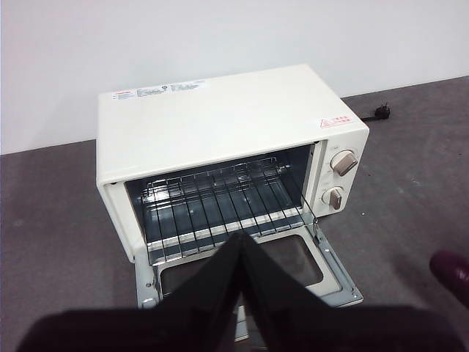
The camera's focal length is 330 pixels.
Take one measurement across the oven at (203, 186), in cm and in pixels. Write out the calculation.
Actual span ≈ 36.8 cm
Endpoints: (97, 187), (351, 185)
Span in the image = sqrt((351 - 97)^2 + (187 - 185)^2) = 254 px
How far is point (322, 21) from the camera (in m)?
0.74
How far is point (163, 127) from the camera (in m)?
0.45
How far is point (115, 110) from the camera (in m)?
0.49
